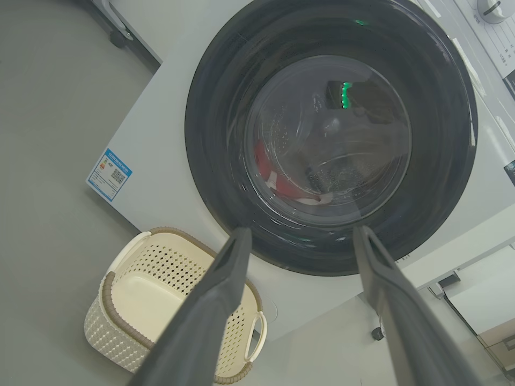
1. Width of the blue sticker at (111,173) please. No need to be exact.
About 60 millimeters across.
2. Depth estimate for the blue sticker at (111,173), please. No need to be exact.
It's 482 millimeters away.
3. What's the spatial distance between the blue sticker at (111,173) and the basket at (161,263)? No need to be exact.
The distance is about 194 millimeters.
